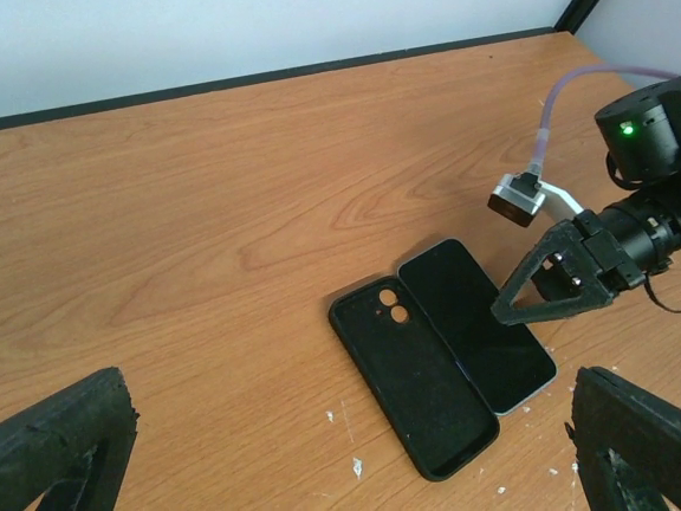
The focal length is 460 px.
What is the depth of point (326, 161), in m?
0.47
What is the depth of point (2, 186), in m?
0.37
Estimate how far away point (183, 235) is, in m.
0.39
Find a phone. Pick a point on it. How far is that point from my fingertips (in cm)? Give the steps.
Where the fingertips would meet: at (350, 397), depth ~ 9.5 cm
Phone: at (501, 357), depth ~ 38.5 cm
Ahead = object depth - fingertip depth = 38.5 - 9.5 = 29.0 cm
Right of the fingertips ~ 13.1 cm
Down from the fingertips ~ 7.3 cm
Straight-line distance = sqrt(ahead**2 + right**2 + down**2) = sqrt(29.0**2 + 13.1**2 + 7.3**2) = 32.6 cm
